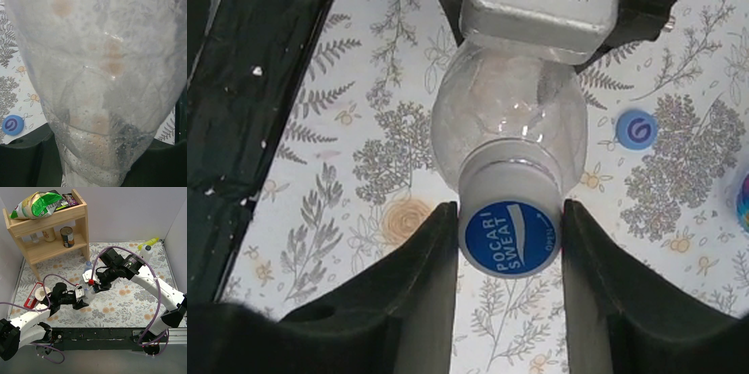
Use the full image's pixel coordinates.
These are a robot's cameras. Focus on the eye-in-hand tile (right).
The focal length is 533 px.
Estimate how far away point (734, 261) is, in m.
0.447
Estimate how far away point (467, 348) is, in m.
0.416
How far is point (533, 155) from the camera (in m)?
0.156
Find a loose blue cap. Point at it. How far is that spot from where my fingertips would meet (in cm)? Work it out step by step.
Where the fingertips would meet: at (512, 214), depth: about 14.9 cm
Loose blue cap: at (634, 130), depth: about 41.4 cm
Ahead = object depth - fingertip depth = 41.4 - 14.9 = 26.5 cm
Right of the fingertips: about 9.3 cm
Down from the fingertips: about -3.2 cm
Distance = sqrt(ahead^2 + right^2 + down^2) = sqrt(26.5^2 + 9.3^2 + (-3.2)^2) = 28.3 cm
